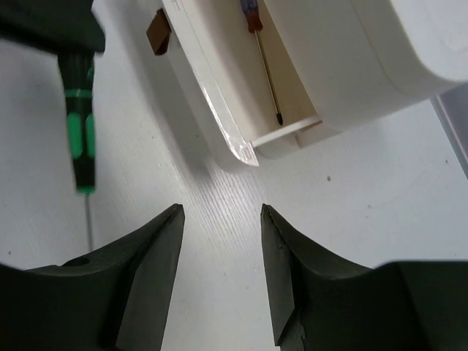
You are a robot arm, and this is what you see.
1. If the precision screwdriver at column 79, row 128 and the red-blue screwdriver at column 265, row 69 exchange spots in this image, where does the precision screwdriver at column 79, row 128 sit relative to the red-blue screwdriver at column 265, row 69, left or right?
right
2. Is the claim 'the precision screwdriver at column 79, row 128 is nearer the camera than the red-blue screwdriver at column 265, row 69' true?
yes
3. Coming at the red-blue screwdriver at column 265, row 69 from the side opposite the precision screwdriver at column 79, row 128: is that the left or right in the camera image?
right
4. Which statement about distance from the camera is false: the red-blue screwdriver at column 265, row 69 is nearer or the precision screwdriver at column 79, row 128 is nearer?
the red-blue screwdriver is nearer
